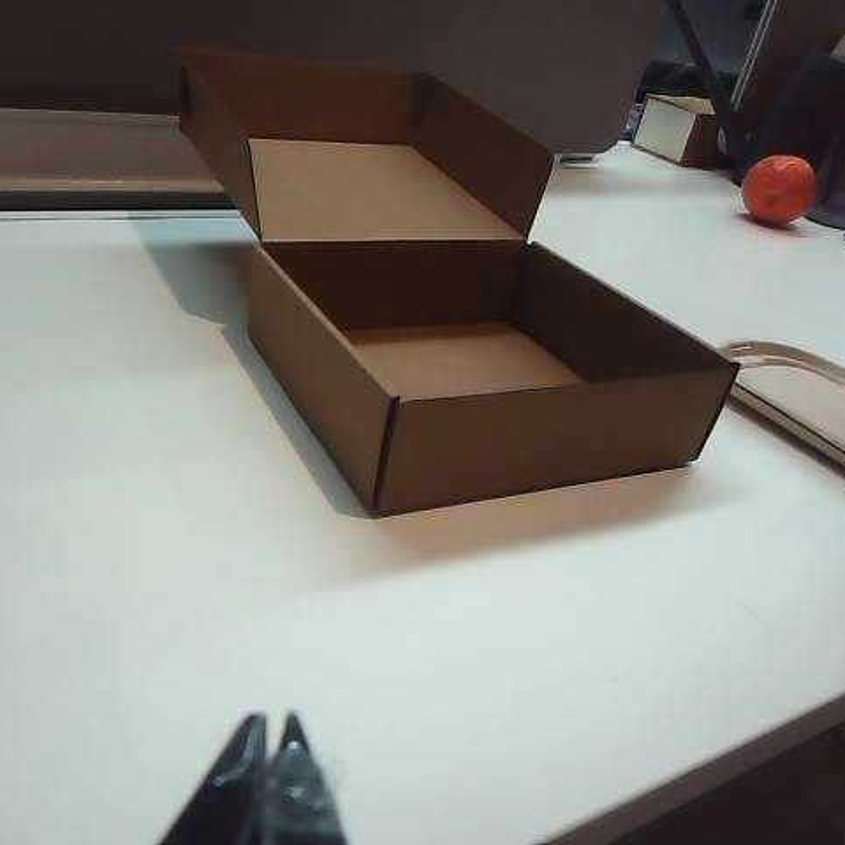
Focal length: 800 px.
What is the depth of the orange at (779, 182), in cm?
88.9
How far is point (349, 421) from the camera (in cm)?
37.2
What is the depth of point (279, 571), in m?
0.329
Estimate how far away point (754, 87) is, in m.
1.109
